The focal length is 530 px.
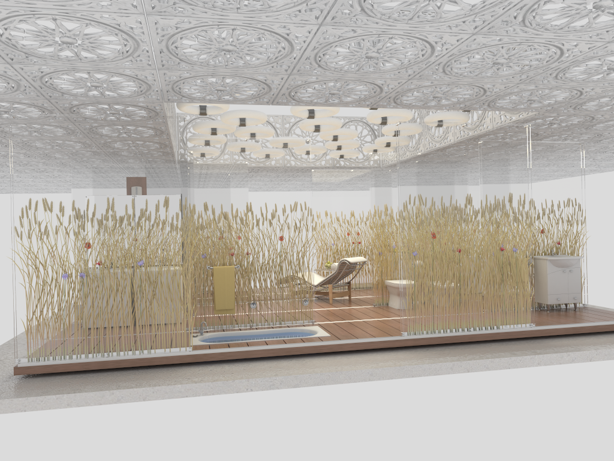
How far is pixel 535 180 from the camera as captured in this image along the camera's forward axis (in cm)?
824

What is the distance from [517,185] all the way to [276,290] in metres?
3.45

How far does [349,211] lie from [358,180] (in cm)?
71

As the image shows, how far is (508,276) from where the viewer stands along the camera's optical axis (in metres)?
6.74

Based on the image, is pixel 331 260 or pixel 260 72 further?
pixel 331 260

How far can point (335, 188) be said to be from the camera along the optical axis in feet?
37.5

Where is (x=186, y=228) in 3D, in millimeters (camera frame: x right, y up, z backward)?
(-1334, 23, -5898)

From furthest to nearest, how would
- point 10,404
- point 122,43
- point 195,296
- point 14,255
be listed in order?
1. point 195,296
2. point 14,255
3. point 10,404
4. point 122,43

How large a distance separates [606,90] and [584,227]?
10.1 ft

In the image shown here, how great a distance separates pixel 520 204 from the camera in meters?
6.78

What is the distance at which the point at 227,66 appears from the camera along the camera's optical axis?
4749mm

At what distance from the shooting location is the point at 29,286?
556 cm

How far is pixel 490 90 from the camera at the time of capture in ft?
19.0

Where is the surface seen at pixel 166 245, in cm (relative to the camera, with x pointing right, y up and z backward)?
(-154, -17, -585)

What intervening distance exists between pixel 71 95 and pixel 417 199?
4062 millimetres

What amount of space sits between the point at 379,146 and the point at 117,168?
6626mm

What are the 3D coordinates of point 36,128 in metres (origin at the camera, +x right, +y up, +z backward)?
(-2.83, 1.07, -5.58)

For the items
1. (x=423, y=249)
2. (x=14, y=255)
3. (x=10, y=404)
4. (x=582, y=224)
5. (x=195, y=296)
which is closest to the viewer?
(x=10, y=404)

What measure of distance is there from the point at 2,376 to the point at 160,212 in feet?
7.90

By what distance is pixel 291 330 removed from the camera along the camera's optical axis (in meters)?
7.15

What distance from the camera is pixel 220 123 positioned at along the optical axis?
8.52 metres

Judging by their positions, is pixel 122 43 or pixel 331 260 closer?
pixel 122 43

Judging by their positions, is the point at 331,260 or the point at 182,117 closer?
the point at 182,117
